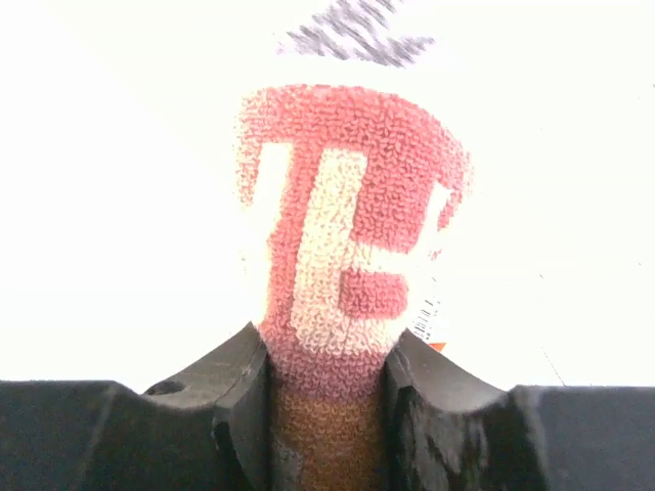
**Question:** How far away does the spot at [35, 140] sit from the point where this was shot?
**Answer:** Approximately 15.2 centimeters.

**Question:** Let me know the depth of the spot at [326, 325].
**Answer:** Approximately 9.1 centimeters.

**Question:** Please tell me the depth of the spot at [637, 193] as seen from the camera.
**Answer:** Approximately 15.9 centimeters.

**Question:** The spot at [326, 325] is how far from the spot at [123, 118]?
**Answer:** Approximately 10.8 centimeters.

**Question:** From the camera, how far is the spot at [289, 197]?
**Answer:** Approximately 9.0 centimeters.

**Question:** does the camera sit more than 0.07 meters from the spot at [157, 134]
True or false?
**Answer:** True.

